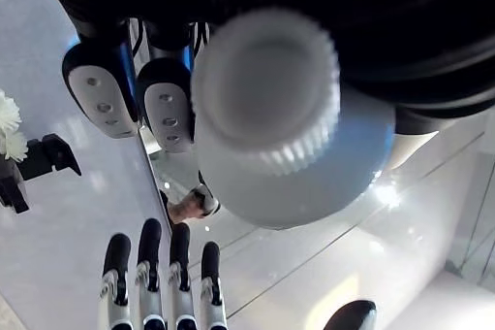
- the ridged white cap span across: 3.3cm
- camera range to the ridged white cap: 6.2cm
